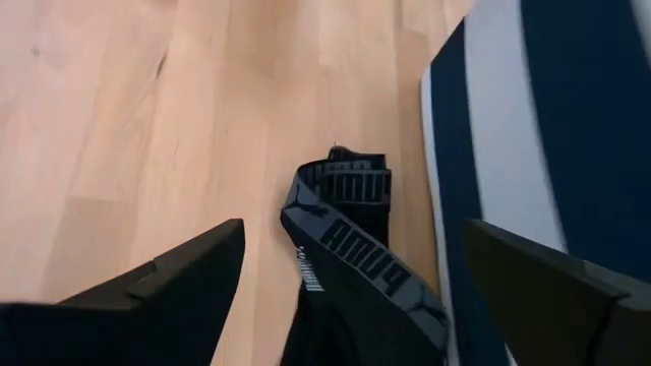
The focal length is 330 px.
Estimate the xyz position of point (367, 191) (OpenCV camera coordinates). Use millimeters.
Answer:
(37, 7, 283)

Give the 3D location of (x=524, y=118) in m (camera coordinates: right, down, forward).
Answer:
(0.135, -0.044, 0.221)

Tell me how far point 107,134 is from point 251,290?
16.8 cm

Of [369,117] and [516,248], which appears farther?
[369,117]

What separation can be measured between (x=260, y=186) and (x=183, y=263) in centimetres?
21.9

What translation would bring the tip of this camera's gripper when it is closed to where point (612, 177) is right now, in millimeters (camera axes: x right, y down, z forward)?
(129, -21, 49)

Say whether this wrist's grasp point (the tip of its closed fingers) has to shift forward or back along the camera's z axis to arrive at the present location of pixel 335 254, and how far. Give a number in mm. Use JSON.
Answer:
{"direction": "forward", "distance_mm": 148}

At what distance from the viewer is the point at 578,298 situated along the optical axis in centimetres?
6.4

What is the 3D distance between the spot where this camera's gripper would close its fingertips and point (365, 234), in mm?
153

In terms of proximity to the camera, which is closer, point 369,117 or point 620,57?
point 620,57

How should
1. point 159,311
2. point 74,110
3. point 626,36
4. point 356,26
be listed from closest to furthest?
point 159,311
point 626,36
point 74,110
point 356,26

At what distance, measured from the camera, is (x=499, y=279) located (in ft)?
0.28

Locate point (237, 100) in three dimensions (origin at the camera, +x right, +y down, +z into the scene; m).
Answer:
(-0.081, -0.077, 0.302)

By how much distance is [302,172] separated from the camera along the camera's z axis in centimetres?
26.9

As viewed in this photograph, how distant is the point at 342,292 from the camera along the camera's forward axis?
0.26 m

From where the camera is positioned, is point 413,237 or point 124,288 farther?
point 413,237

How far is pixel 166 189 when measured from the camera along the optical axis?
0.858ft

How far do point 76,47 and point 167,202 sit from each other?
5.91 inches

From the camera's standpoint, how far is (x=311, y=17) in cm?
35.6

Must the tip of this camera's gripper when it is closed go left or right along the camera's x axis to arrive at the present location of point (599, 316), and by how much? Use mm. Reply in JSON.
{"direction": "right", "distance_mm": 40}

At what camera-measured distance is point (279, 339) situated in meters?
0.26

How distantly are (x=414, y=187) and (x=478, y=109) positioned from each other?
0.10 metres

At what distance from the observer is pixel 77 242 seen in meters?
0.23

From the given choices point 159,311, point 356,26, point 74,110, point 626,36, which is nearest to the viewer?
point 159,311

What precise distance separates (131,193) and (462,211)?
275 millimetres

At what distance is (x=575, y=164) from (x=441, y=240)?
0.532ft

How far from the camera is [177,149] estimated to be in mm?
273
